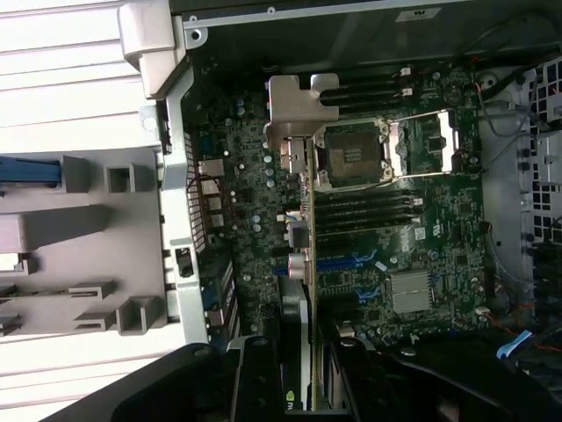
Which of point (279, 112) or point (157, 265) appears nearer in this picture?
point (279, 112)

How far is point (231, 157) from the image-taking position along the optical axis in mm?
371

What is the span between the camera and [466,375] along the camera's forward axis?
8.7cm

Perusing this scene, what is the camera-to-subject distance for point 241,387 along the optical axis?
81 mm

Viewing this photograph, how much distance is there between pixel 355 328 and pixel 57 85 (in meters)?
0.43

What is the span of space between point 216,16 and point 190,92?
2.28 inches

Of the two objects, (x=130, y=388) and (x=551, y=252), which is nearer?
(x=130, y=388)

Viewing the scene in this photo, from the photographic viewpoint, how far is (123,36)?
0.721 ft

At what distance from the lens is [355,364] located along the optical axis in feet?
0.31

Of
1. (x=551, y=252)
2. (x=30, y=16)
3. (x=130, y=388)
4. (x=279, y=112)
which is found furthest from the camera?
(x=30, y=16)

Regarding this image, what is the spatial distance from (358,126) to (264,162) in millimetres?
108

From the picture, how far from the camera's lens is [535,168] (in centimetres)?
38.5

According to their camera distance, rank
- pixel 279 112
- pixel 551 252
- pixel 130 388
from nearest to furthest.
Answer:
pixel 130 388 < pixel 279 112 < pixel 551 252

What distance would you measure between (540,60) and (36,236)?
0.51 meters

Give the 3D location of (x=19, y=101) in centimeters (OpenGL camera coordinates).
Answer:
(-28.8, 12.6, -37.8)

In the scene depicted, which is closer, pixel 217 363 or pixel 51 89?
pixel 217 363

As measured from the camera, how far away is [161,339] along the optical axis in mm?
404

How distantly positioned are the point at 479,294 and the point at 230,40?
37.1cm

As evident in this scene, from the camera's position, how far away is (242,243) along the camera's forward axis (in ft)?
1.25

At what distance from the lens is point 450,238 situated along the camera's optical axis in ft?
1.26

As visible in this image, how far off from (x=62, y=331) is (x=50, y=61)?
0.30 meters

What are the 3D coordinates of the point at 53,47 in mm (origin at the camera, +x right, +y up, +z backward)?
(-247, 182, -372)

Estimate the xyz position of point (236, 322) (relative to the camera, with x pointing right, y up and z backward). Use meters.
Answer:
(-0.044, -0.108, -0.350)
